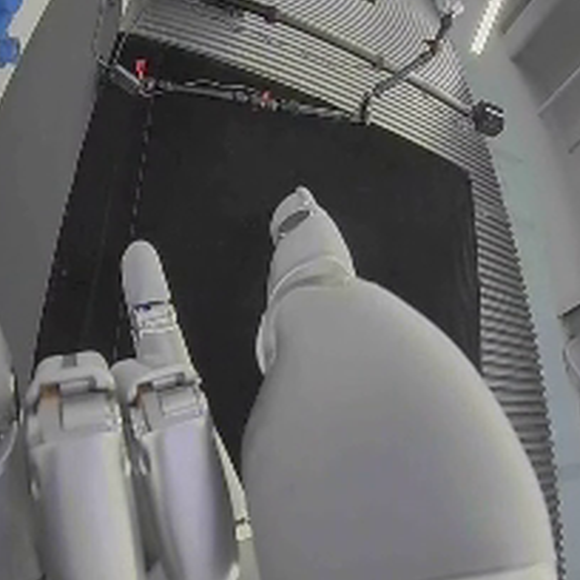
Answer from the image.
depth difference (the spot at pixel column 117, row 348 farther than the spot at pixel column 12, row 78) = 0.5 m
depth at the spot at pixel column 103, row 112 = 0.9 m
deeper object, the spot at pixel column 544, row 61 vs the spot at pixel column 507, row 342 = the spot at pixel column 544, row 61
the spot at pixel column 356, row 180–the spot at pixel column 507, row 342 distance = 1.0 m
